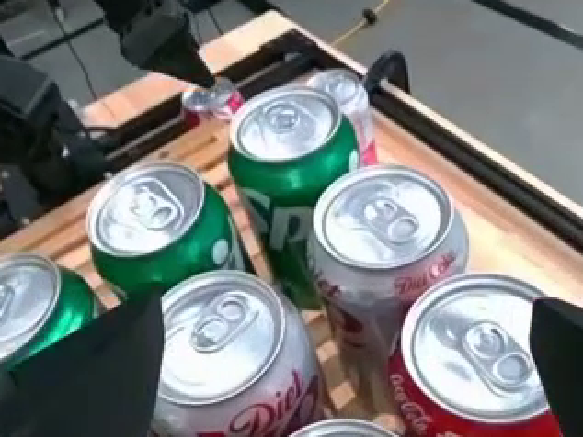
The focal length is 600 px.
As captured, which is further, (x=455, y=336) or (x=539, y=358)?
(x=455, y=336)

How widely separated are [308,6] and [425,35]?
1.929ft

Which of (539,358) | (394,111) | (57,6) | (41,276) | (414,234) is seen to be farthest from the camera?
(57,6)

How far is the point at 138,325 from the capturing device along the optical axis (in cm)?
9.1

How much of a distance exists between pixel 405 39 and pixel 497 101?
51.8 cm

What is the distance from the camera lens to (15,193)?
2.377 feet

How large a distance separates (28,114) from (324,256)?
49.8 centimetres

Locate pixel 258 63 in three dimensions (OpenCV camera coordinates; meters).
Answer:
(-0.045, -0.216, 0.828)

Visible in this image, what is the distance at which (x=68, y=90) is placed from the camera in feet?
8.165

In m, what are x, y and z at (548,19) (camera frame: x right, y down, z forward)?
(0.961, -0.744, 2.186)

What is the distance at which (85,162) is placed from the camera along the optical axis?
705mm

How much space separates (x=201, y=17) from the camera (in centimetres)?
270.3

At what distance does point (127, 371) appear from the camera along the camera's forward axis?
0.284 feet

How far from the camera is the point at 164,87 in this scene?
2.777ft

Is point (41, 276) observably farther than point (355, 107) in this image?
No

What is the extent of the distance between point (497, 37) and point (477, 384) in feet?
7.339

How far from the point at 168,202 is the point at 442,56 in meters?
2.084

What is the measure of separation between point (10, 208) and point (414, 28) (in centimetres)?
194.2

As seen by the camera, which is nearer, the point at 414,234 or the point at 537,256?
the point at 414,234

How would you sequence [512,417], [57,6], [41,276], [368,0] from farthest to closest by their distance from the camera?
[57,6] > [368,0] > [41,276] > [512,417]

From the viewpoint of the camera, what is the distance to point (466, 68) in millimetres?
2089

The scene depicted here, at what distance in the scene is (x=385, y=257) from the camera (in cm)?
21.7

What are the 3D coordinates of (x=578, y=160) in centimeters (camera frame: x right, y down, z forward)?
(83.6, -16.9, 170.9)
